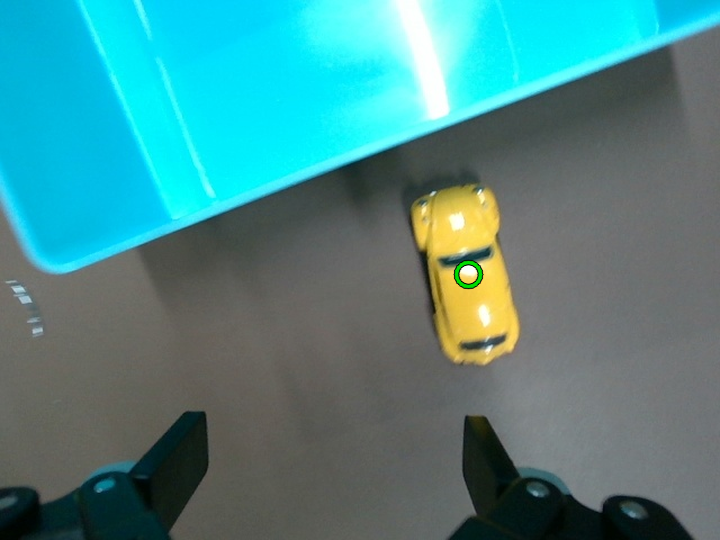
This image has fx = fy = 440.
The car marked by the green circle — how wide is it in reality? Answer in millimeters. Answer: 43 millimetres
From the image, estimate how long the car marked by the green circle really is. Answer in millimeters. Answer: 106 millimetres
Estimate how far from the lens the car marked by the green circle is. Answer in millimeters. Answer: 237 millimetres
